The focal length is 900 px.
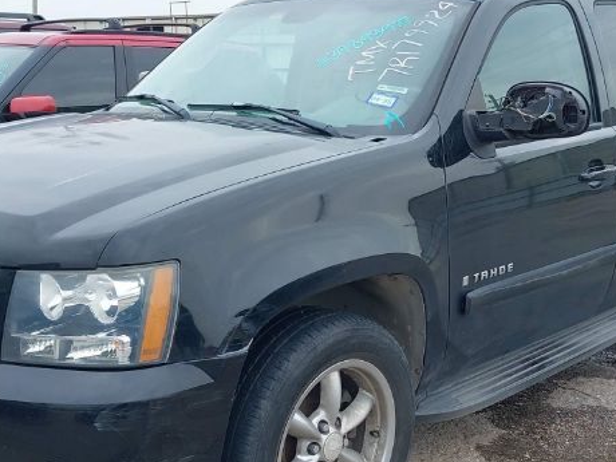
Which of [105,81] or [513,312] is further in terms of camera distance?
[105,81]

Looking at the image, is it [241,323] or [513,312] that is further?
[513,312]

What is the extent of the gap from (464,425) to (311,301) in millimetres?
1606

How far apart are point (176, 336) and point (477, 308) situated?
138 centimetres

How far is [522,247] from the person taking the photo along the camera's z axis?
3.50 meters

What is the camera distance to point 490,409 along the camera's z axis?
14.1ft

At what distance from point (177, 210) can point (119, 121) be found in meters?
1.27

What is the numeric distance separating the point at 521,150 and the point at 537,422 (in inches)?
54.6

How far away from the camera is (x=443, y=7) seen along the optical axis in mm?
3563

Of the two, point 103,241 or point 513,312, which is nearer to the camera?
point 103,241

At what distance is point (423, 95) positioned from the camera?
10.7ft

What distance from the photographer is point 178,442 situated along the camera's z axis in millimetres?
2372

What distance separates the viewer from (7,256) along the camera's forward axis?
2.37 metres

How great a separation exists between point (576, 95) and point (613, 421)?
1720mm

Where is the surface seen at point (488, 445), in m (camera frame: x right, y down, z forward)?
(0.77, 0.92, 3.90)

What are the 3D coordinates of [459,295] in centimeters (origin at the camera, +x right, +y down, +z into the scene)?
(54, 23, 325)

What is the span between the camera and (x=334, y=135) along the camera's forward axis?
3.14m

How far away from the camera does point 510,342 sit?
3.65m

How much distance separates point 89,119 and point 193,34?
3.23 feet

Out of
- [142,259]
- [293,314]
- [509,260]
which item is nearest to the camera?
[142,259]

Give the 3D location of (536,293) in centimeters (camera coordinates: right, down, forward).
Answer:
(90, 25, 364)

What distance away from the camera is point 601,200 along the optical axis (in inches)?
153

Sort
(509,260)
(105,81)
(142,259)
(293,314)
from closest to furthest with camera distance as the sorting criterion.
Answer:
(142,259) < (293,314) < (509,260) < (105,81)
